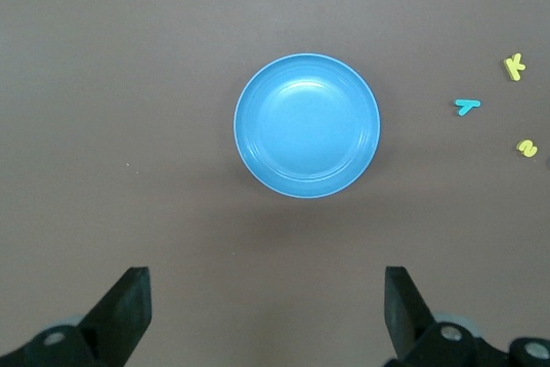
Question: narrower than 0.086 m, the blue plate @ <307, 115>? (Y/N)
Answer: N

